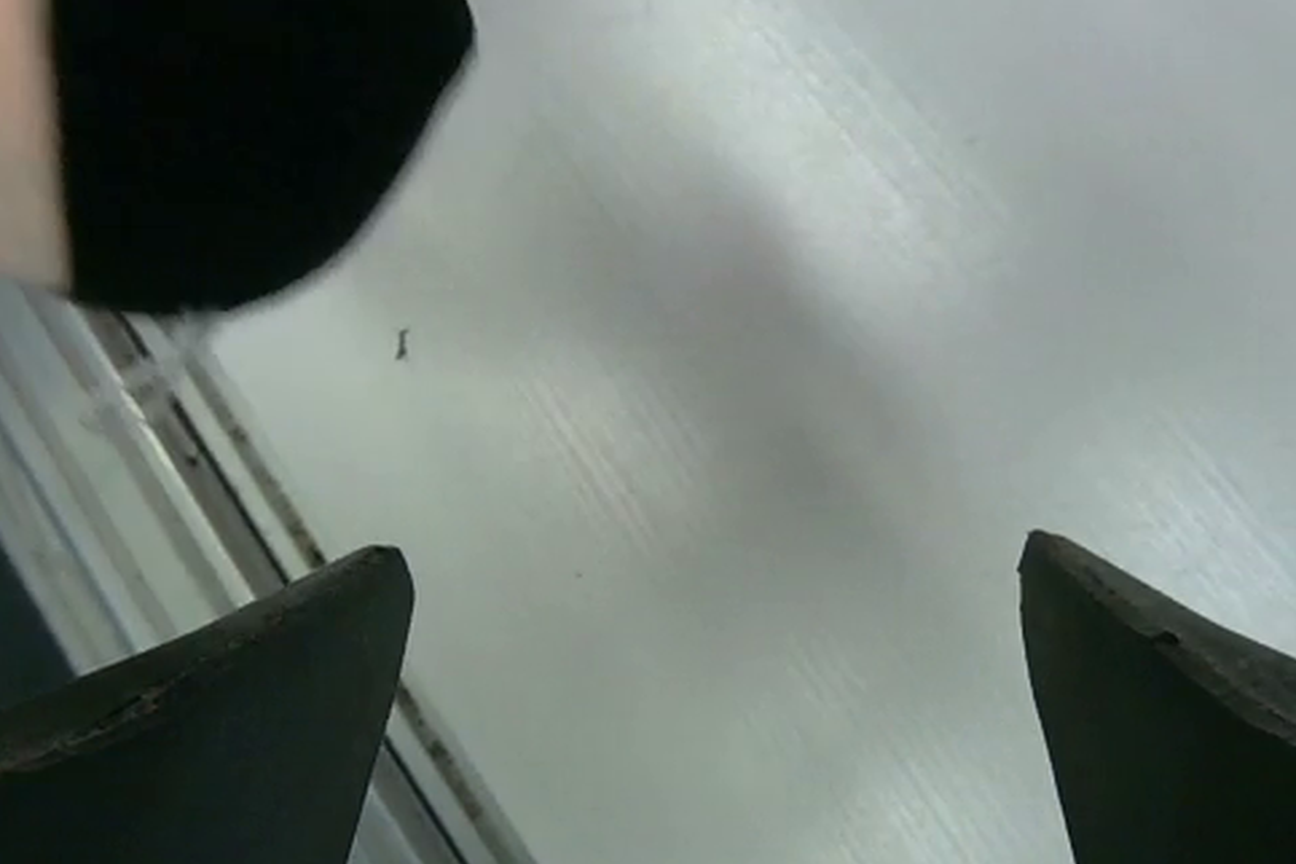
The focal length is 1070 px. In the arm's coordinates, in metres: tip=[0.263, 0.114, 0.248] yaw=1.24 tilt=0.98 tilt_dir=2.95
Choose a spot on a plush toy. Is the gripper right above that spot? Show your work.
Plush toy: at (181, 30)
Going straight down, the gripper lands at: (875, 541)
Error right in the picture ≈ -0.049 m
Error up in the picture ≈ 0.062 m
Picture right, in the arm's axes = (cos(yaw), sin(yaw)) = (cos(1.24), sin(1.24)) = (0.325, 0.946)
Picture up, in the arm's axes = (-sin(yaw), cos(yaw)) = (-0.946, 0.325)
Move = error right · picture right + error up · picture up = -0.049 · (0.325, 0.946) + 0.062 · (-0.946, 0.325) = (-0.075, -0.026) m
New position = tip + move = (0.263, 0.114) + (-0.075, -0.026) = (0.188, 0.088) m
Distance to move = √((-0.075)² + (-0.026)²) = 0.079 m
Lined up (within 0.02 m)? 0.079 ≥ 0.02, so no
